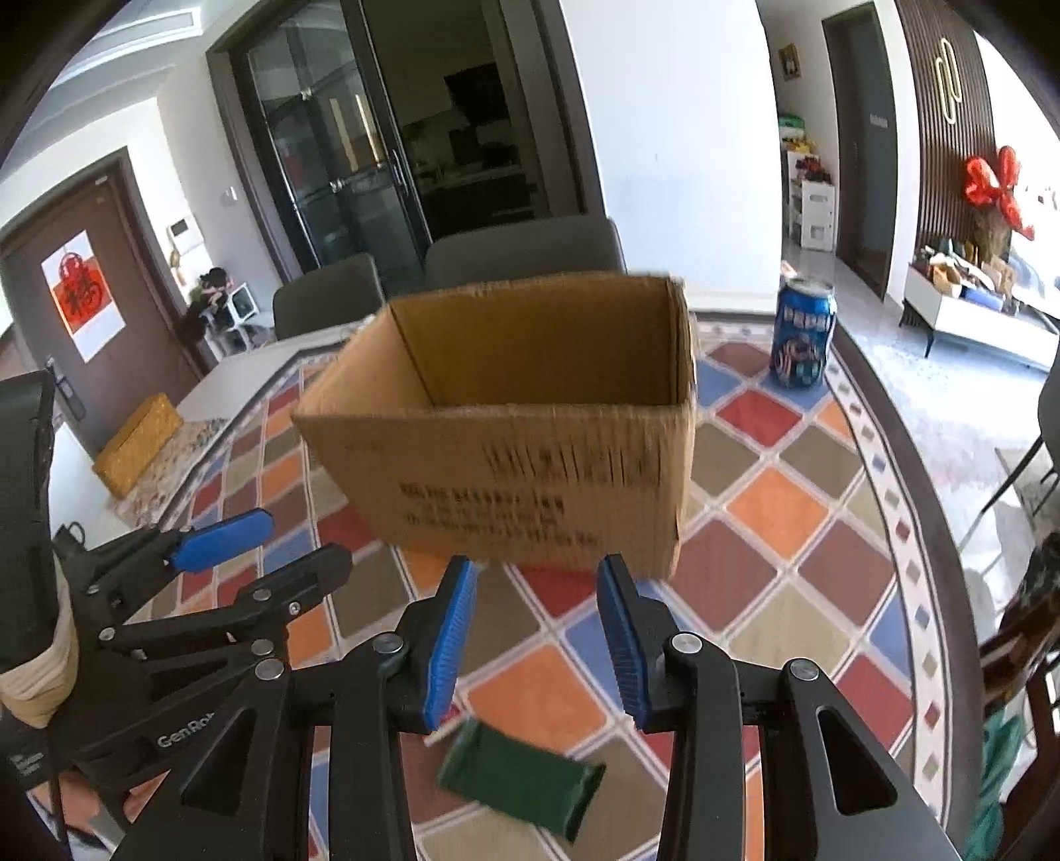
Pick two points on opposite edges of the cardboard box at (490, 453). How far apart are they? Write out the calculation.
True span ≈ 20.0 cm
Edge pixels: (481, 559), (506, 283)
Span in the image = √((506 - 481)² + (559 - 283)²) = 277 px
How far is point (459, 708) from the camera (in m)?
0.218
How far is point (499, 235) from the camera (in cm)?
64.3
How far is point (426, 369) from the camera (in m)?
0.354
